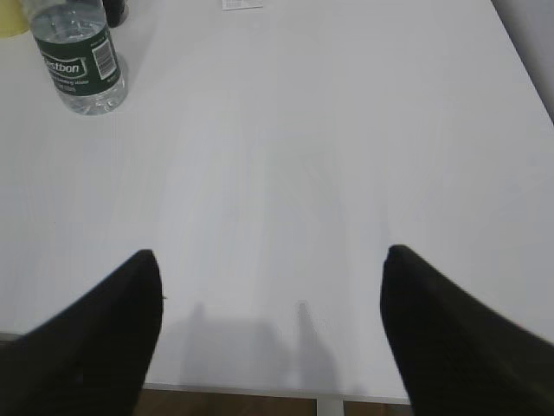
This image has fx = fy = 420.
Q1. Find the depth of the point at (76, 390). (Unit: inches) Round it.
A1. 3

Q2. camera distance: the point at (158, 200) less than the point at (285, 117)?
A2. Yep

Q3. Checking: how far is the point at (215, 90) from my camera right now (inches)? Round it.
A3. 16

Q4. does the point at (261, 72) exceed 10 inches in distance from the camera
A4. Yep

Q5. depth of the point at (142, 117)
(Unit: inches) Round it.
A5. 15

Q6. Estimate the distance from the camera to the point at (282, 61). (Unit: inches) Round it.
A6. 17

Q7. I want to know how far the point at (76, 390) is from the point at (215, 90). (Unit: inches) Round it.
A7. 14

